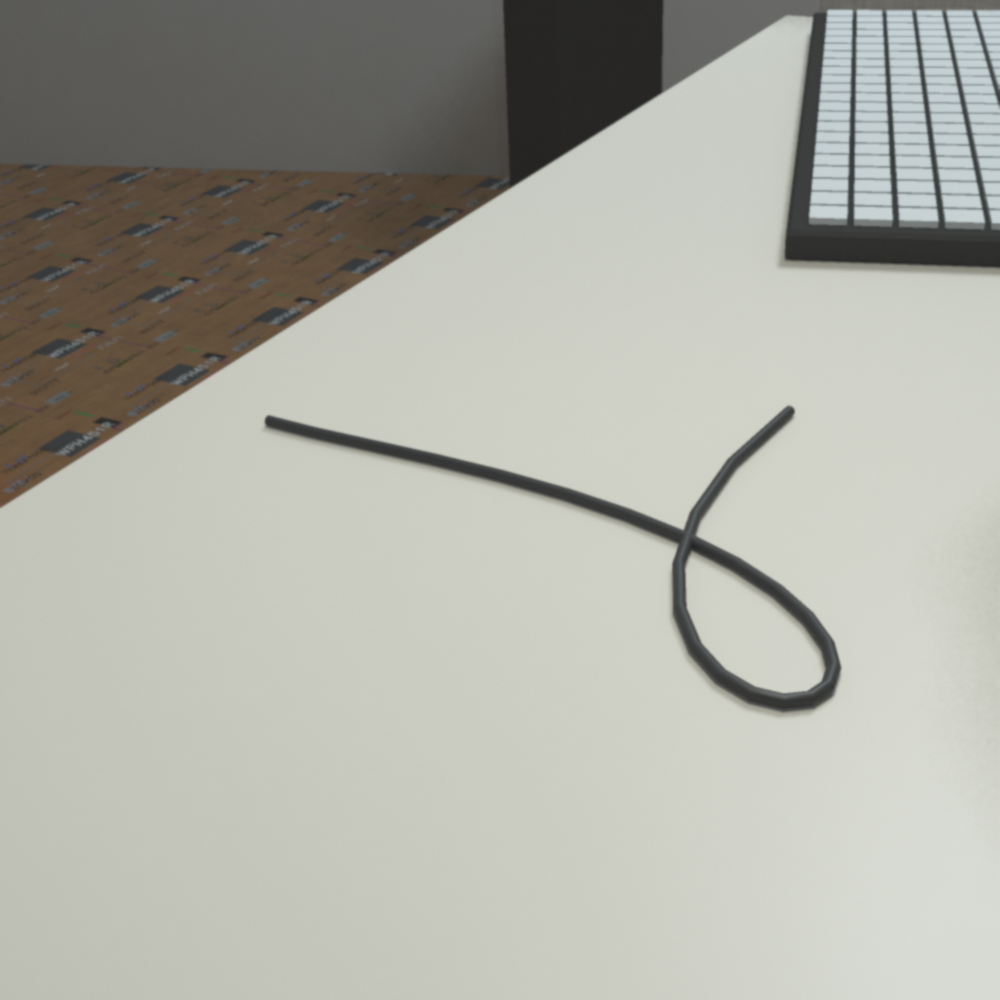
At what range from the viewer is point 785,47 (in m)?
0.99

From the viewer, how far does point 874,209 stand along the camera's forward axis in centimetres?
66.3

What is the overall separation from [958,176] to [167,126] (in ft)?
11.70

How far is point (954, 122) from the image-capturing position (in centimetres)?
77.3

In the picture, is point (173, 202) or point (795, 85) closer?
point (795, 85)

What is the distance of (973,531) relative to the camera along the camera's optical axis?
0.46 meters

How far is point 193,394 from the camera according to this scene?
0.57m

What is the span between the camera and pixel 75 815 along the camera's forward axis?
0.36 meters

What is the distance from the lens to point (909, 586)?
0.43 metres

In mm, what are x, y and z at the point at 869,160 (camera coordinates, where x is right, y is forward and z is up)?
(176, 724, 162)

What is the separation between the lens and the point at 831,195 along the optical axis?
68.2 cm

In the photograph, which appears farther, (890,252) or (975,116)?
(975,116)

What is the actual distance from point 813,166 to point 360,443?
32.1 cm

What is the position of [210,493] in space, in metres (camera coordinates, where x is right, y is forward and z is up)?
(-0.095, 0.499, 0.002)

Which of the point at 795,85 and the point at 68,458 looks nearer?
the point at 795,85

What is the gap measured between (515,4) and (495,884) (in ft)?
7.38
